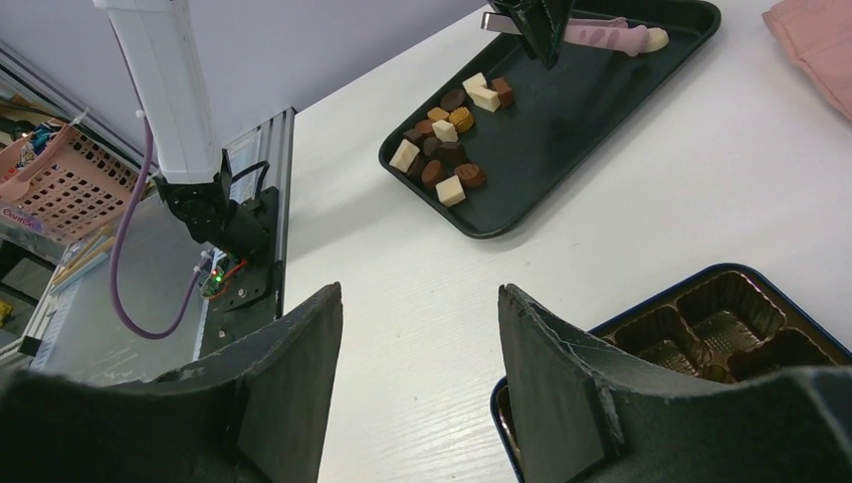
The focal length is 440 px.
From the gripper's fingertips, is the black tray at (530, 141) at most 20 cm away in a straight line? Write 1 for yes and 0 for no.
0

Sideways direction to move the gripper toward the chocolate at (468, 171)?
right

